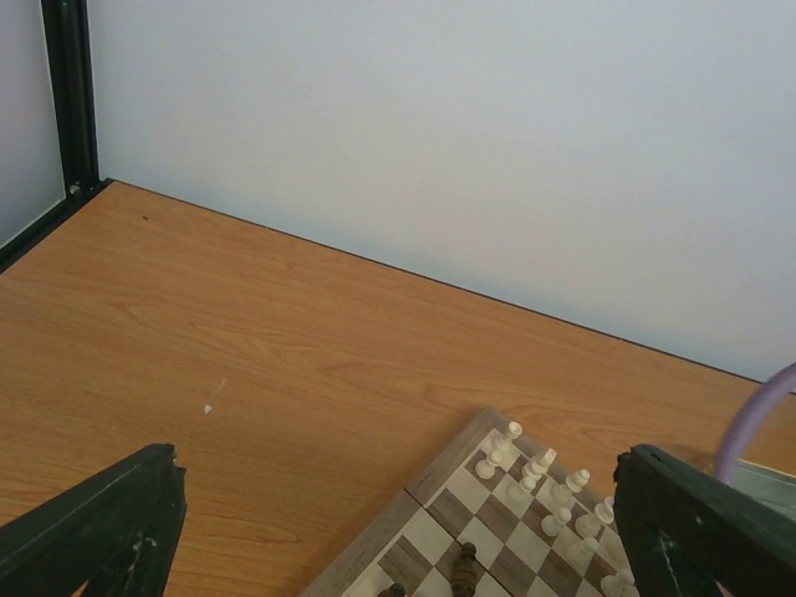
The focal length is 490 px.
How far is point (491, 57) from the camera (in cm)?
50.6
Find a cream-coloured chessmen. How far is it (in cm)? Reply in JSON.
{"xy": [485, 469], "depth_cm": 41.9}
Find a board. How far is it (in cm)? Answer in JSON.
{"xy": [449, 509], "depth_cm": 38.7}
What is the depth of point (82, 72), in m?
0.534
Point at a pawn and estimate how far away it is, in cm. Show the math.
Pixel: (554, 522)
Edges: (545, 532), (567, 509)
Span in pixels = √((567 − 545)² + (532 − 509)²) = 32 px
True span ≈ 2.7 cm
Depth = focal length × true span ÷ span in pixels = 490 × 2.7 ÷ 32 = 41.3 cm
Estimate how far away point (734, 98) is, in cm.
51.4
